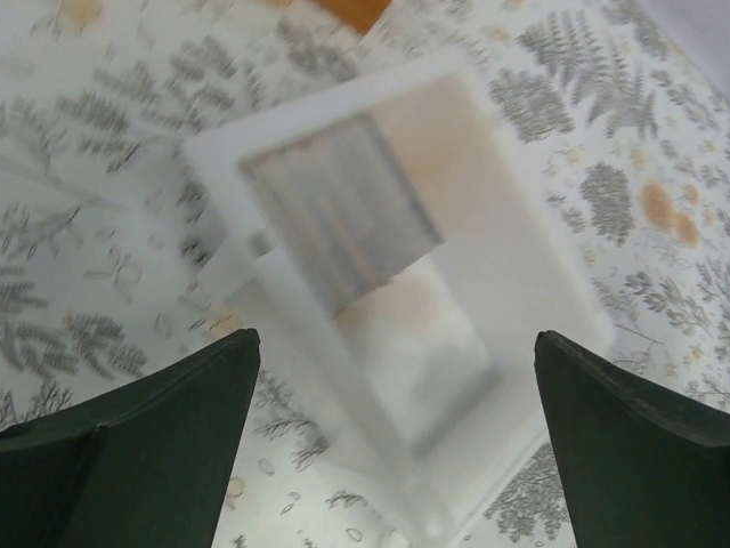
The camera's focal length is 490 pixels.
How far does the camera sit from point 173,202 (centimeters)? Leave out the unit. 20.9
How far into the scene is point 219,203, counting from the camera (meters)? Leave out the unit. 0.140
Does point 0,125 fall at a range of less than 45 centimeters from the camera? yes
